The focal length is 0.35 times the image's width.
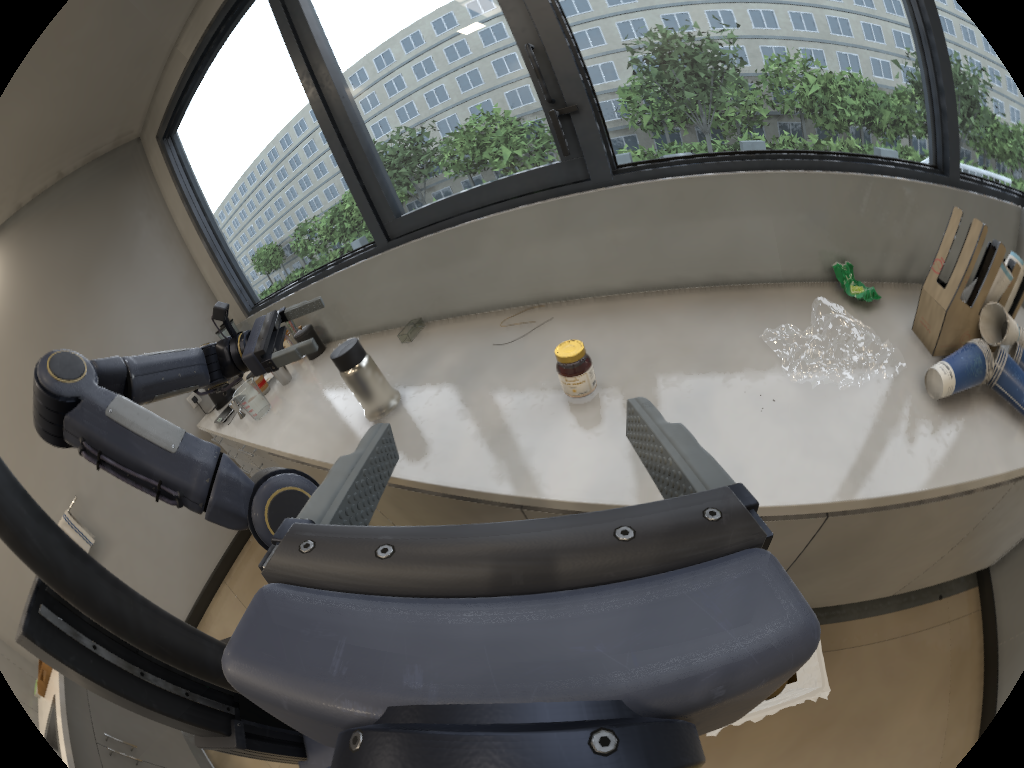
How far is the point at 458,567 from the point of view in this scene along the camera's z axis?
62 millimetres

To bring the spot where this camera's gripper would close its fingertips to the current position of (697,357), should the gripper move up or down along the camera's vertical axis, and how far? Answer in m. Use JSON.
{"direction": "up", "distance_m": 0.076}

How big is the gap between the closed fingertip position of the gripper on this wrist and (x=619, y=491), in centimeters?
39.7

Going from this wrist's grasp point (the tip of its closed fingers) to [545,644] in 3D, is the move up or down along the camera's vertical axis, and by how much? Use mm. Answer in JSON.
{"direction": "down", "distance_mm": 18}

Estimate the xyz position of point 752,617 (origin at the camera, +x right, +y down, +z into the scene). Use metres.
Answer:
(0.039, 0.038, 0.039)

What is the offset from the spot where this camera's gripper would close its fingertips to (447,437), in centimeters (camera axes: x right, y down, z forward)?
(-13.5, 9.1, 56.8)

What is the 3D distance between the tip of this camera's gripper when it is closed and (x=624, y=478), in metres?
0.409

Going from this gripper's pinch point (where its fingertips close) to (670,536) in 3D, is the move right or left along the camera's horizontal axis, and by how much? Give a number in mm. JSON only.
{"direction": "right", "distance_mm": 33}

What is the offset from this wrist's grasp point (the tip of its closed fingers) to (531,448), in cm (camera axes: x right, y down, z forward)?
(3.6, 9.4, 46.6)

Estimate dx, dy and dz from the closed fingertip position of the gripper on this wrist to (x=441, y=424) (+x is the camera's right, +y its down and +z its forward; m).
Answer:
(-0.155, 0.068, 0.610)

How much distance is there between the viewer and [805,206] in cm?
57.7

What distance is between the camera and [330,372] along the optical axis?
1.270 meters

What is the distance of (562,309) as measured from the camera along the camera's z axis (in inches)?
39.13

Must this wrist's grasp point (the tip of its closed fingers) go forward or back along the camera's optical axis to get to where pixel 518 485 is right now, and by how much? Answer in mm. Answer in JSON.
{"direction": "forward", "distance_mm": 411}

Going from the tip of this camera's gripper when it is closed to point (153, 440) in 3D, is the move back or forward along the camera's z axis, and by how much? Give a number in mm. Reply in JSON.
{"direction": "forward", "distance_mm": 73}

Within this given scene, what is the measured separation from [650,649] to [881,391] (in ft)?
2.444

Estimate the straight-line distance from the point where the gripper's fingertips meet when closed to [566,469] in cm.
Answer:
42.9

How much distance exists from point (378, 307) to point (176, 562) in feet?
7.080

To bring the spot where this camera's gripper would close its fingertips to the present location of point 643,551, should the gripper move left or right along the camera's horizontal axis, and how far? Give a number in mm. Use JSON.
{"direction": "right", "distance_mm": 27}

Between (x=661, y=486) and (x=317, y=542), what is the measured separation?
0.113 meters
